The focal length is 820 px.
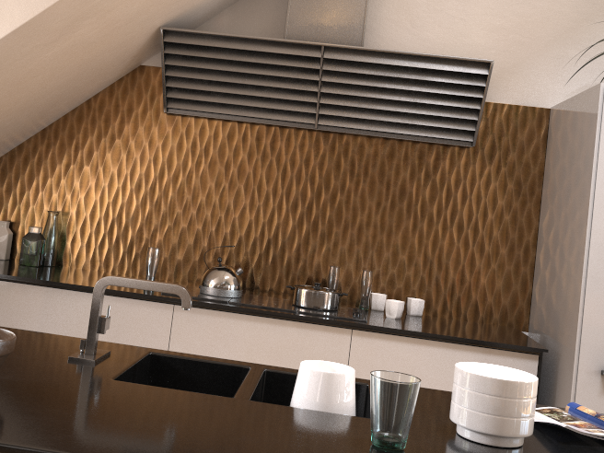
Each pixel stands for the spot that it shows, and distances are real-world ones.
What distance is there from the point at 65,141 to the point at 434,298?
2009mm

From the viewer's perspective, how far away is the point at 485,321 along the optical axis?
159 inches

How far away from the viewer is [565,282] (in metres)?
3.46

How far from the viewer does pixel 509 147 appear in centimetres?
401

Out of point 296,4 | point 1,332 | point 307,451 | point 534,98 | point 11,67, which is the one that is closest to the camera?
point 307,451

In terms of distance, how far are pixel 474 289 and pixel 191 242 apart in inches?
55.1

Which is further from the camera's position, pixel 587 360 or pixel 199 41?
pixel 199 41

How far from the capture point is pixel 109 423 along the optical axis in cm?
160

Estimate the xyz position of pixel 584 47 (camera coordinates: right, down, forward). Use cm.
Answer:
(137, -87, 398)

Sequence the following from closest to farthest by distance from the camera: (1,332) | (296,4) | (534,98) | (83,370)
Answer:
(1,332), (83,370), (296,4), (534,98)

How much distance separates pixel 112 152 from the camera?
4101mm

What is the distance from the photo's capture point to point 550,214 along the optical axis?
150 inches

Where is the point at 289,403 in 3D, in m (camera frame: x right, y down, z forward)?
(-0.04, 0.49, 2.33)

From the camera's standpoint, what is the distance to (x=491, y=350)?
3.44 metres

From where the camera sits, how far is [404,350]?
345 centimetres

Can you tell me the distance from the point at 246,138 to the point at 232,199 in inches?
12.3

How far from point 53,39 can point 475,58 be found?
1836 millimetres

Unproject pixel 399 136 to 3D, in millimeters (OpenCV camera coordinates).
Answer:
(472, -438, 3979)

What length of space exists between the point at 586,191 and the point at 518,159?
0.75m

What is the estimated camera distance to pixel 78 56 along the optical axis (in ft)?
11.4

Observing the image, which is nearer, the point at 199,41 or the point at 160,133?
the point at 199,41

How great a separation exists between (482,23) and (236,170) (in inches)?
55.9
